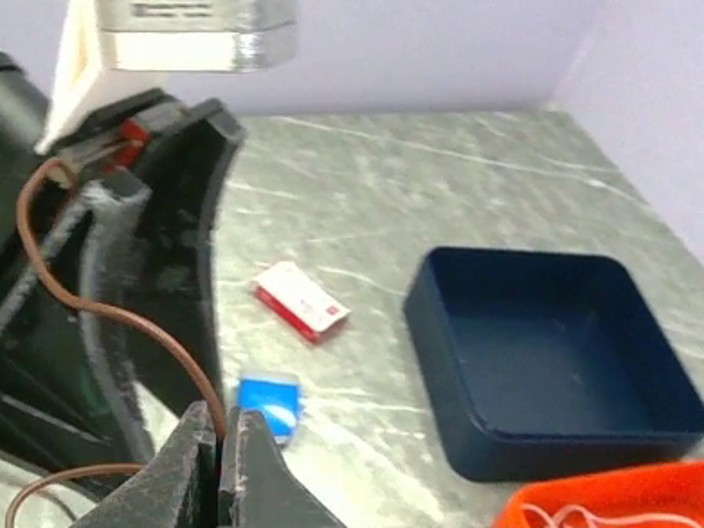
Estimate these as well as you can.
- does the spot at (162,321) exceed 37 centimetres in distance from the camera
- No
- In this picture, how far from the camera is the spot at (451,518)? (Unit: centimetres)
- 53 centimetres
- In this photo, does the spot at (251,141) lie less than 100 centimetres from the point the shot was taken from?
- Yes
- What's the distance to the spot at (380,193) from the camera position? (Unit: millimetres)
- 778 millimetres
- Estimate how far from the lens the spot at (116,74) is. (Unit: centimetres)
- 20 centimetres
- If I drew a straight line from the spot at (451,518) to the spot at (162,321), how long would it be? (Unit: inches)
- 13 inches
